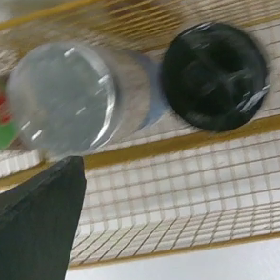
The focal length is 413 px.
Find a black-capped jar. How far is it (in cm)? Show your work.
Pixel: (214, 76)
Edges: (165, 52), (263, 100)
Span in pixels = sqrt((263 - 165)^2 + (100 - 52)^2) = 109 px
True span: about 6.0 cm
Depth = focal length * true span / span in pixels = 413 * 6.0 / 109 = 22.7 cm
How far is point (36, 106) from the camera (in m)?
0.200
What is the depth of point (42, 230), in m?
0.106
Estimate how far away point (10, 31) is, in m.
0.195
